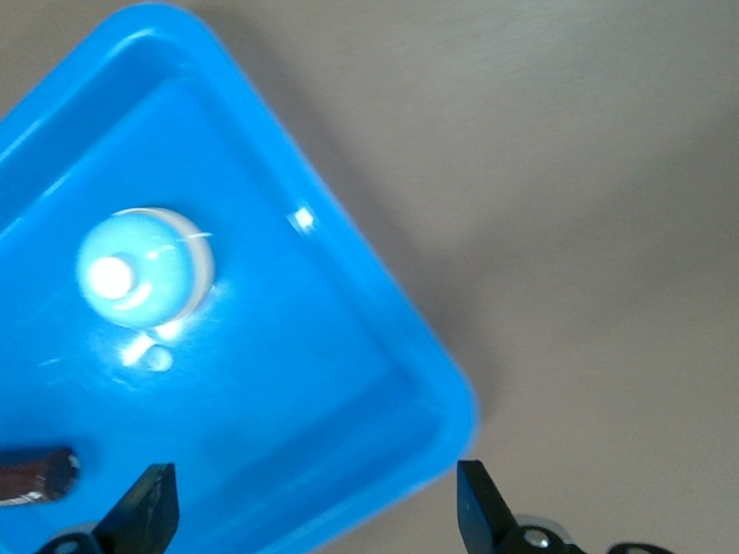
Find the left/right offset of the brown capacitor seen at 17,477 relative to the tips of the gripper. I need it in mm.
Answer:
Roughly 170 mm left.
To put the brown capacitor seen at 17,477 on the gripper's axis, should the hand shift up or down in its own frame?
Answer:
Shift down.
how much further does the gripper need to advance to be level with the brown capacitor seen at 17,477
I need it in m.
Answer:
About 0.093 m along the axis.
